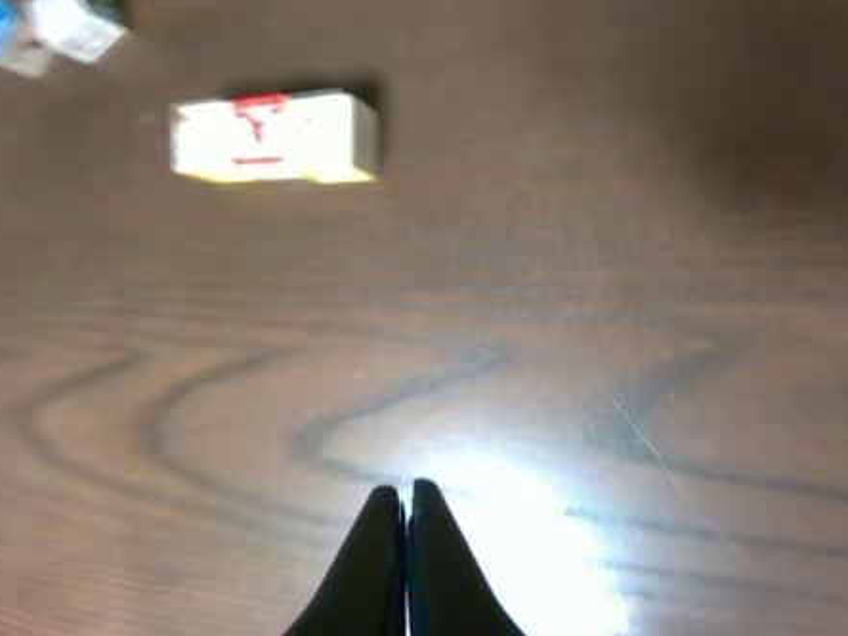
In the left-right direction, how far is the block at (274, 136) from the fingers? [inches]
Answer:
left: 2.1
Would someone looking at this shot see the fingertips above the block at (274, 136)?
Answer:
No.
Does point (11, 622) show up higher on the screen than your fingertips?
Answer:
No.
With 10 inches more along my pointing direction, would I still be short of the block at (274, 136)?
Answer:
No.
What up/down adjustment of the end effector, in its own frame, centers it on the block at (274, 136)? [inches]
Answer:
up: 1.1
